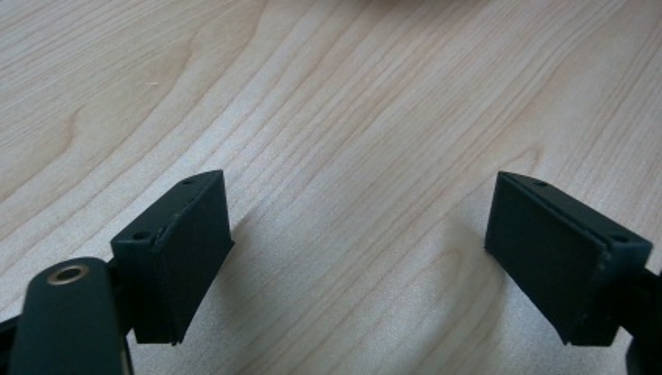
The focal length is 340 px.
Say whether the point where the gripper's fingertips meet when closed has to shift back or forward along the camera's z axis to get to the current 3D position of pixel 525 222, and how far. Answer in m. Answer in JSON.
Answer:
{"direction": "back", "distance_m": 0.038}

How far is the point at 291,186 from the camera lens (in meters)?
0.112

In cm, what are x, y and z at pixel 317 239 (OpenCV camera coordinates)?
(-0.4, 1.6, 10.4)

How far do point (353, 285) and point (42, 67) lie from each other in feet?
0.487

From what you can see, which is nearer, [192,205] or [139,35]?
[192,205]

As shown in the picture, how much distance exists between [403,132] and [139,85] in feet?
0.337

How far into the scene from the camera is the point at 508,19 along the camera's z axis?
5.80 inches

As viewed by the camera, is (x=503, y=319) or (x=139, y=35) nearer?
(x=503, y=319)

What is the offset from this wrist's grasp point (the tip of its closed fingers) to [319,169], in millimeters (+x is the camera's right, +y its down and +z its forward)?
(-14, -14, 1)

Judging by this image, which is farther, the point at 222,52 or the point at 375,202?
the point at 222,52

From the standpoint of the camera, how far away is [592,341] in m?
0.064

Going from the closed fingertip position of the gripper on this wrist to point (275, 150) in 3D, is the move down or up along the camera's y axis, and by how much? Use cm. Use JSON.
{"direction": "up", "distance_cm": 2.0}

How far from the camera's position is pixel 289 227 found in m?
0.106

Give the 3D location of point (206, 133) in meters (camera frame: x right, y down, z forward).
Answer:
(-0.044, -0.019, 0.121)

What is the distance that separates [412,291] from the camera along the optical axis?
0.098m

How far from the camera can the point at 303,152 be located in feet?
0.386

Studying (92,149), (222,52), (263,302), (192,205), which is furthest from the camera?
(222,52)

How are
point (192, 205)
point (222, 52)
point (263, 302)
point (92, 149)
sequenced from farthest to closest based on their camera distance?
point (222, 52) > point (92, 149) > point (263, 302) > point (192, 205)

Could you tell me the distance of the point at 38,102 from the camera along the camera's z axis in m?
0.127

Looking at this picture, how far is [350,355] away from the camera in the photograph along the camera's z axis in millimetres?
90

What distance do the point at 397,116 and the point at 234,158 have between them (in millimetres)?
60

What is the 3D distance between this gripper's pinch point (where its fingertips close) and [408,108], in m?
0.043

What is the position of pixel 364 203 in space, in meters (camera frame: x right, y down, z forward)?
(0.011, 0.005, 0.109)

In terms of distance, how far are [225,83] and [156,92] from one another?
0.086 feet

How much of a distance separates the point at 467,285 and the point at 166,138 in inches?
4.36

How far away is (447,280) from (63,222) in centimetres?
12.0

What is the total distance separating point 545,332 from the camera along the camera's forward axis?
0.093 metres
